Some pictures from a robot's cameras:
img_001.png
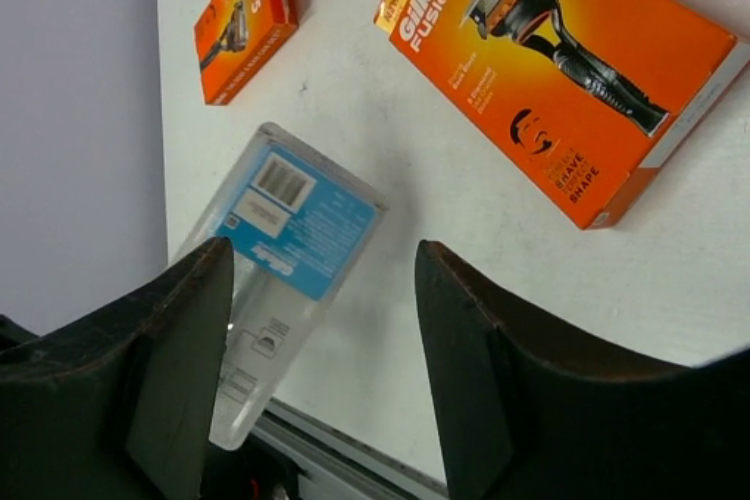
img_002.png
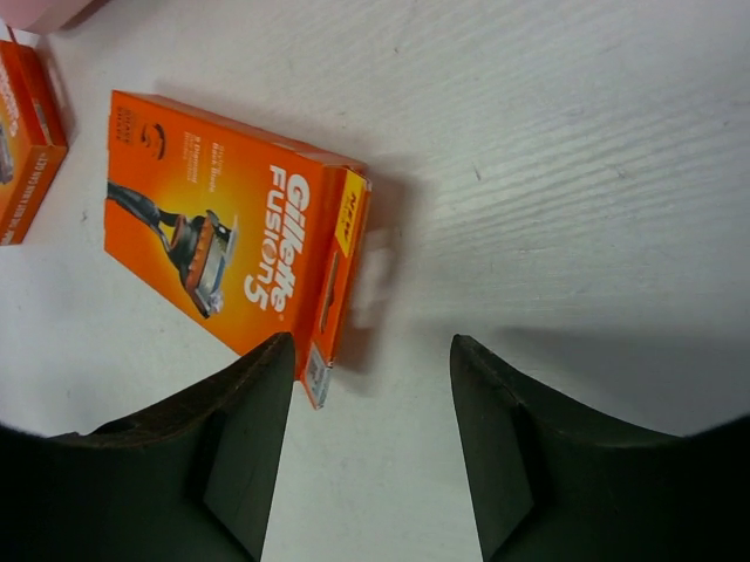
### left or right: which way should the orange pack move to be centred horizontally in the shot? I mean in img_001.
Left.

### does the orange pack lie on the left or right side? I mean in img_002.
Left.

